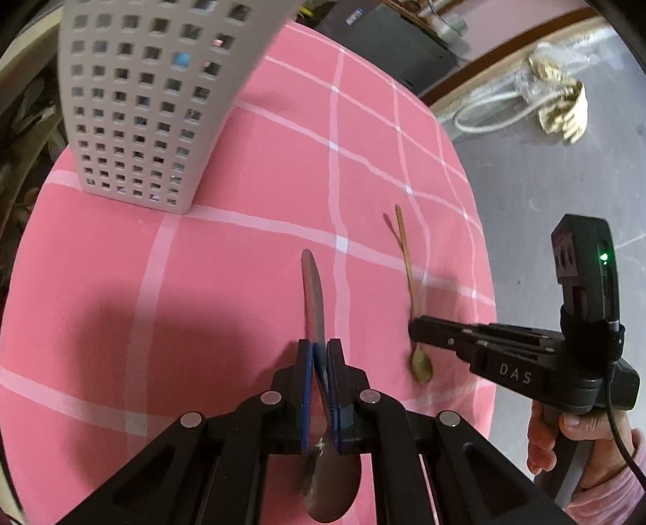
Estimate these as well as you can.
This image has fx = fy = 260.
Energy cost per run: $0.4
**Question:** What's the 3D distance the steel spoon at (x=314, y=290) to the spot at (x=299, y=324) (inches)? Number only.
**Answer:** 0.8

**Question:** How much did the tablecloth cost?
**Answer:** The photo doesn't show what the tablecloth cost.

**Question:** Looking at this photo, what's the depth of the desk at (x=238, y=248) (inches)? Number only.
**Answer:** 4.9

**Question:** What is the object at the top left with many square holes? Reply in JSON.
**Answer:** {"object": "perforated plastic basket"}

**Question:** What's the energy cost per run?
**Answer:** The energy cost per run is $0.4.

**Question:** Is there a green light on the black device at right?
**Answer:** Yes, there is.

